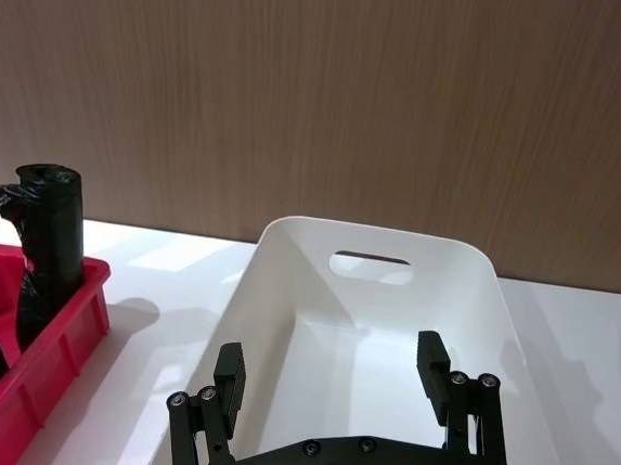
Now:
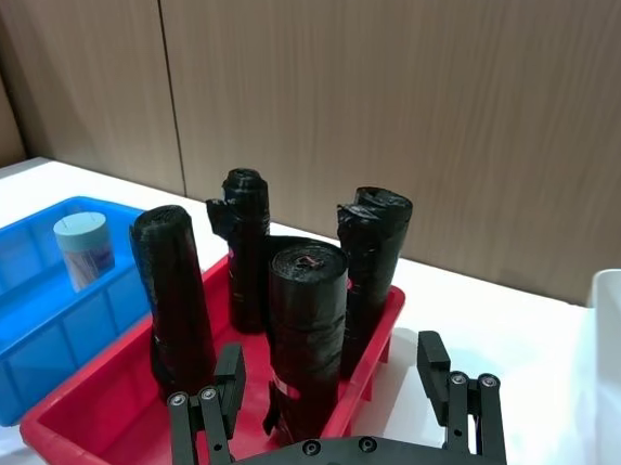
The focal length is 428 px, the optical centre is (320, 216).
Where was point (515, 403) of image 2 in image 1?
hidden
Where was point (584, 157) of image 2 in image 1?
[282, 118]
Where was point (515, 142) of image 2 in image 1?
[223, 106]
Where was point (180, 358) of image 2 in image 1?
out of view
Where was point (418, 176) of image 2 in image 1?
[145, 144]
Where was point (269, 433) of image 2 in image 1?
out of view
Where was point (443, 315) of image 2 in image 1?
[179, 278]
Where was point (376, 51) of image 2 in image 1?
[70, 13]
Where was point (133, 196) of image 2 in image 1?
out of view
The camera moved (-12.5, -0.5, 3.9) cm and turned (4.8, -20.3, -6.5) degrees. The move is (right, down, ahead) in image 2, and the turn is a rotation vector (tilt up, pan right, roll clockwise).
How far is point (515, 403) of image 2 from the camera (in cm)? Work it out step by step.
Same point in image 1: hidden, so can't triangulate
Depth ≈ 35.8 cm
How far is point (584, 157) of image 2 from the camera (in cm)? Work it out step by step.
Same point in image 1: (282, 118)
Lens distortion: small
Without the rotation = (282, 118) rotated by (-4.8, 20.3, 6.5) degrees = (445, 158)
Parallax in x = 445 − 584 = -139 px
Pixels from centre = 445 − 320 = 125 px
Depth = (focal length × move right − pixels from centre × move ahead) / parallax = (428 × (-12.5) − 125 × 3.9) / (-139) = (-5350 − 487.5) / (-139) = -5837.5 / (-139) = 42.0 cm
